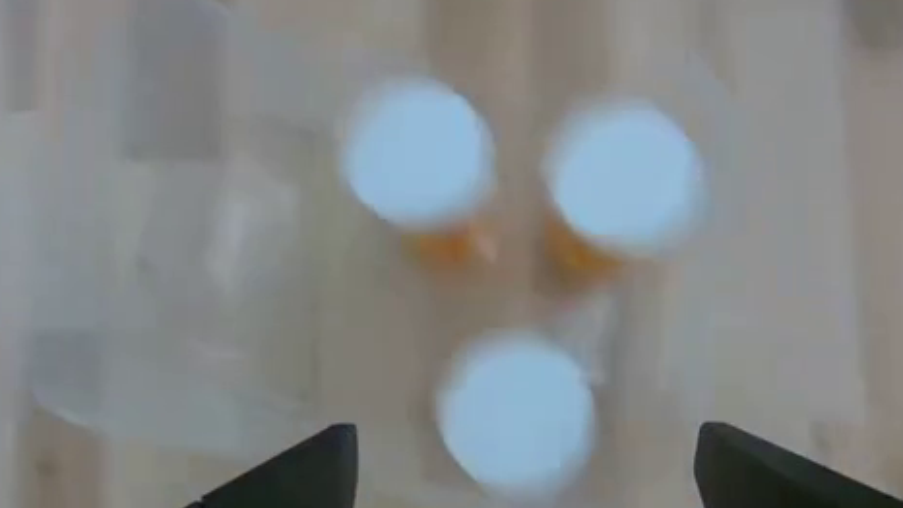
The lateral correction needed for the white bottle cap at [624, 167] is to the right.
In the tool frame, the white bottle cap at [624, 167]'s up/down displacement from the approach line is 1.5 inches up.
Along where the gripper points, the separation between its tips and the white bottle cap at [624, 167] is 4.0 inches.
